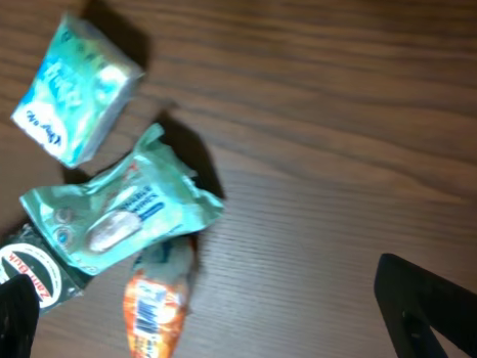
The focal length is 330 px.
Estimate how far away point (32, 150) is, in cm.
23.7
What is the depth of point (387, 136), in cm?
19.3
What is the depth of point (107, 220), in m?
0.201
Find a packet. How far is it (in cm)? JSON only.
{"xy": [74, 100], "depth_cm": 18.4}
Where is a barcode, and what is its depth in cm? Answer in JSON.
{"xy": [152, 293], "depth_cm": 19.1}
